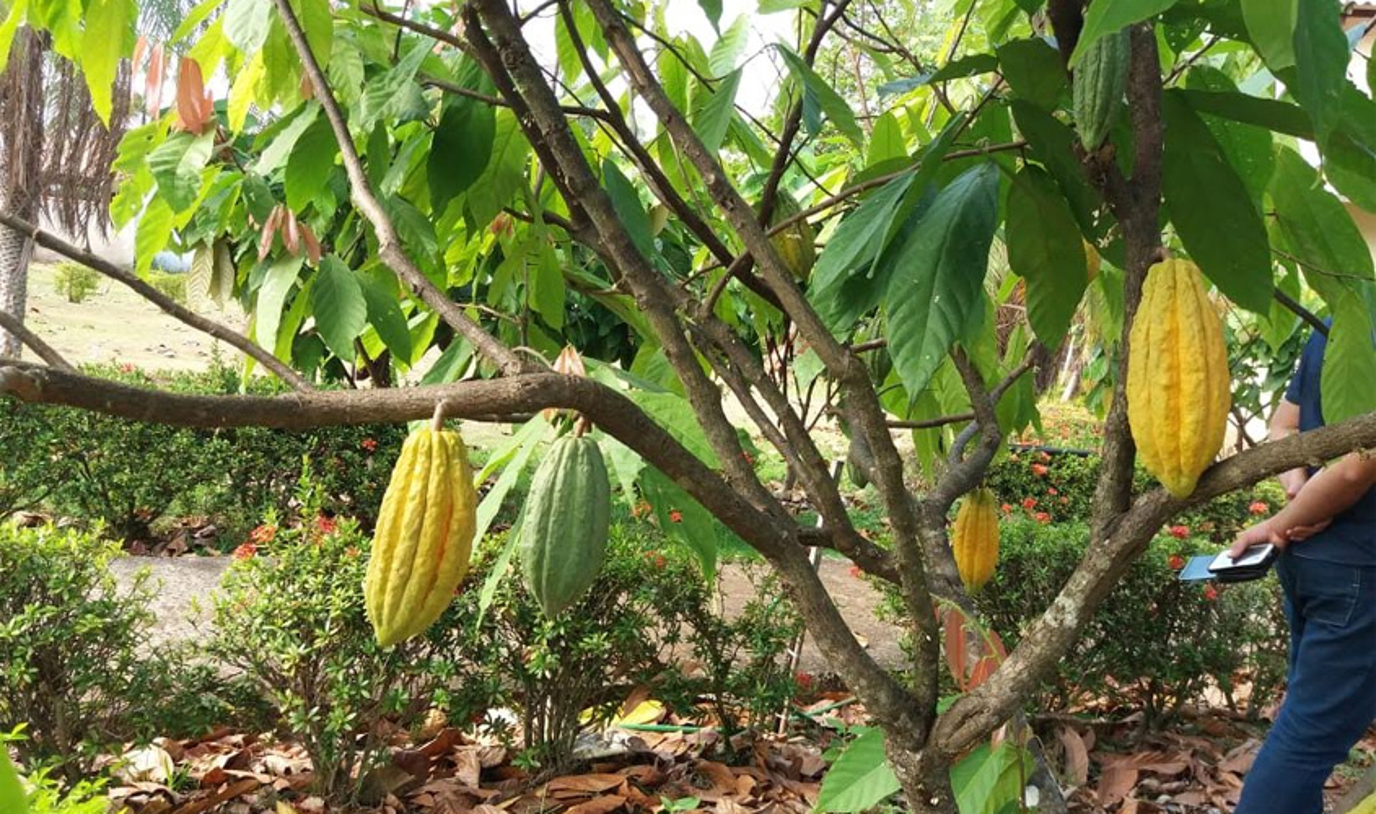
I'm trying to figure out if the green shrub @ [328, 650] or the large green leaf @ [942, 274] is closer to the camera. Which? large green leaf
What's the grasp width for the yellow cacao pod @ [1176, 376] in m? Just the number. 0.08
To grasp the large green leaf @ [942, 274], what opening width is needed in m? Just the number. 0.09
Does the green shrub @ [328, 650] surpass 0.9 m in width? no
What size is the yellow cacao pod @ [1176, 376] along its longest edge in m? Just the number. 0.20
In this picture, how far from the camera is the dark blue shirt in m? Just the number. 2.55
